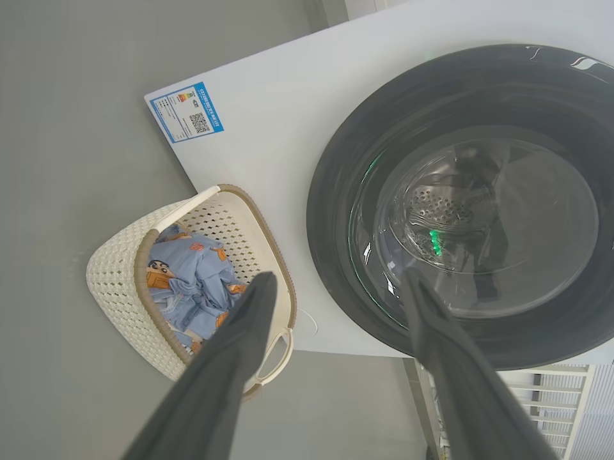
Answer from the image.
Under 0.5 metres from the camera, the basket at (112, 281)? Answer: yes
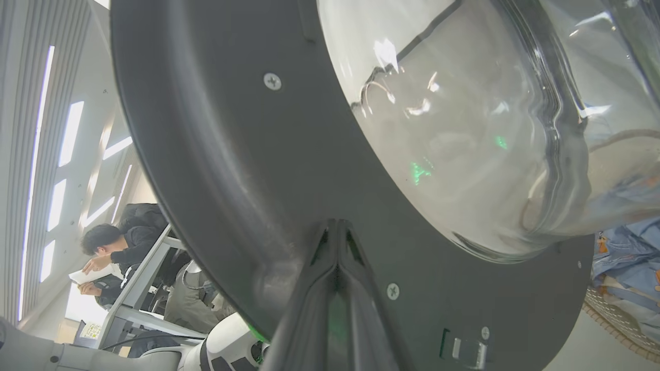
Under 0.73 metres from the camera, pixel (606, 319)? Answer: yes
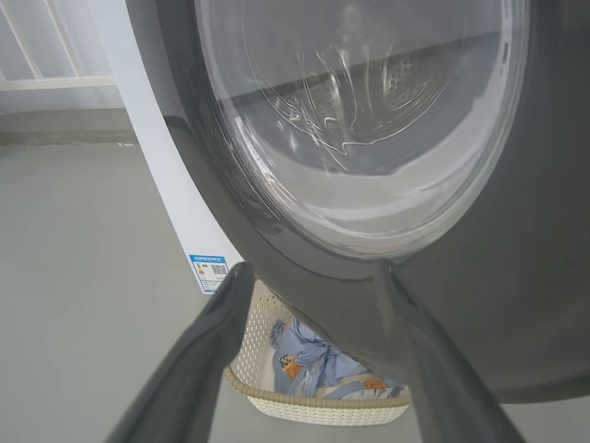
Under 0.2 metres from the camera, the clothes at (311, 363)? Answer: no
